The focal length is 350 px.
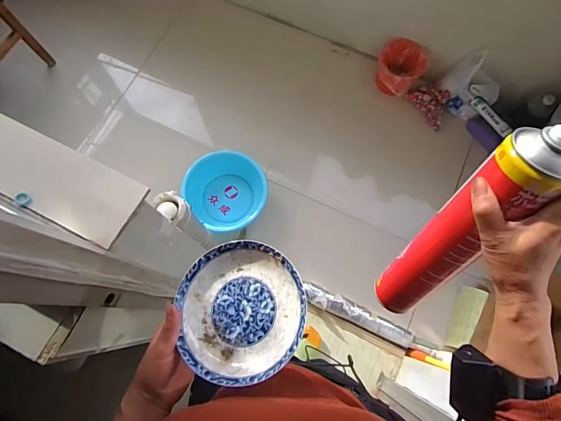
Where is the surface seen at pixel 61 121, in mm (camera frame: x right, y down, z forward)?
(-935, -379, 1496)

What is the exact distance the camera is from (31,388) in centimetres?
109.9

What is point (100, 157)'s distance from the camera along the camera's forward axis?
2249mm

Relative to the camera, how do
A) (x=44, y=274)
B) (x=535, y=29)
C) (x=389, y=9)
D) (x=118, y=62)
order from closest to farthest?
(x=44, y=274)
(x=535, y=29)
(x=389, y=9)
(x=118, y=62)

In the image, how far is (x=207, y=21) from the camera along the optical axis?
196.8cm

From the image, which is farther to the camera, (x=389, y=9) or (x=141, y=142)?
(x=141, y=142)

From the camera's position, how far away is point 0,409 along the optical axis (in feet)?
3.435

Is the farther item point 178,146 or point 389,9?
point 178,146

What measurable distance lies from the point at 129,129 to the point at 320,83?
1.278 m

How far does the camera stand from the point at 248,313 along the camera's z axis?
0.400 meters

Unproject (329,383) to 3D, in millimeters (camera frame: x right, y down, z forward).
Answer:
(62, 219, 443)

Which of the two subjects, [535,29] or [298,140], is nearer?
[535,29]

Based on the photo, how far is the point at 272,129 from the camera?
8.084 ft

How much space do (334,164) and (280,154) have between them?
39.1 centimetres

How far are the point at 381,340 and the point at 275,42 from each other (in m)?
1.757

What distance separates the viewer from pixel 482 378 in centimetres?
33.2

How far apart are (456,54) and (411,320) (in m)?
1.396

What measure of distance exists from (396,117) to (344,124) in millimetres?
337

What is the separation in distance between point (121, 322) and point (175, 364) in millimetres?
315

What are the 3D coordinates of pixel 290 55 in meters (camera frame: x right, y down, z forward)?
(0.063, -0.971, 2.197)

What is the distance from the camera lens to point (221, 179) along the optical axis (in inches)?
58.40

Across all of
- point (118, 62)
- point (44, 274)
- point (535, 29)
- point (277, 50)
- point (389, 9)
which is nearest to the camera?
point (44, 274)

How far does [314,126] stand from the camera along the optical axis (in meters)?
2.390
